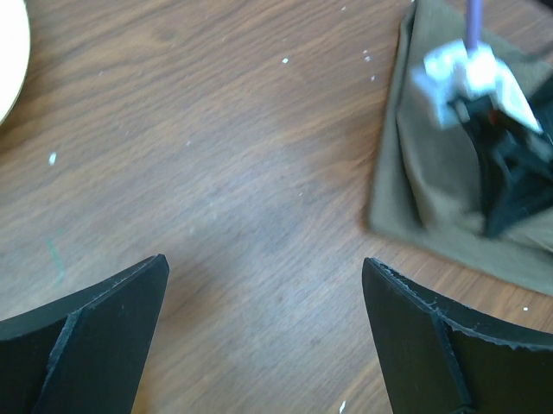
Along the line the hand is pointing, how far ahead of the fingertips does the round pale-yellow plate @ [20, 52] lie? 4.9 in
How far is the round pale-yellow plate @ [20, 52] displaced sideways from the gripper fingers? 5.8 in left
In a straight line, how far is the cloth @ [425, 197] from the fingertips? 8.2 in
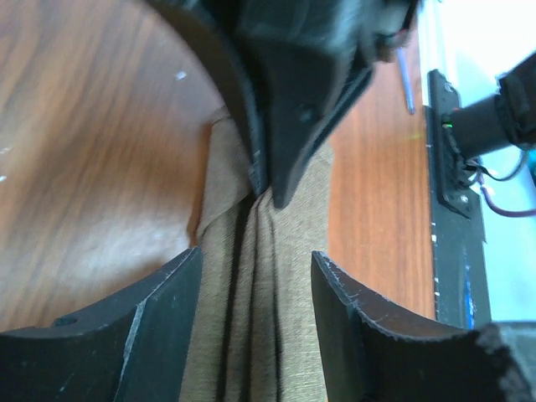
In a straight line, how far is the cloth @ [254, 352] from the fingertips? 1.8 in
